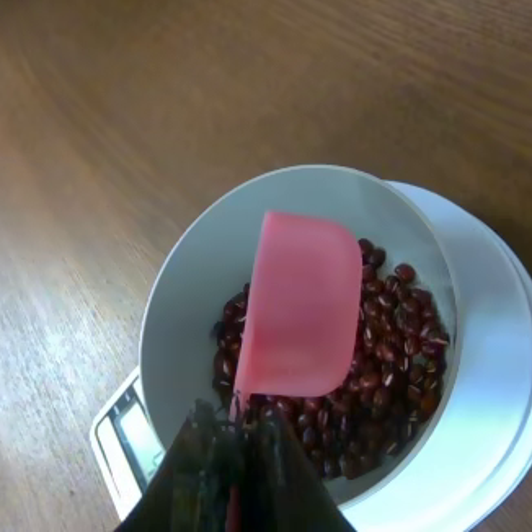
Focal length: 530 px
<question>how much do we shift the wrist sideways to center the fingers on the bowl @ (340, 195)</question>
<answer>It's 3.5 centimetres to the right.</answer>
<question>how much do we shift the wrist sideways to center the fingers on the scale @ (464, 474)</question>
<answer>It's 7.3 centimetres to the right.</answer>
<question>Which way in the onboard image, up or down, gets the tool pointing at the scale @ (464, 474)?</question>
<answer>Go down.</answer>
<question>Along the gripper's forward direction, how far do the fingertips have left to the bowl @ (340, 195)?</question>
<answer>That'd be 11.7 centimetres.</answer>
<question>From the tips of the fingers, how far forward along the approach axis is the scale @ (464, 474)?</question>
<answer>Close to 5.7 centimetres.</answer>
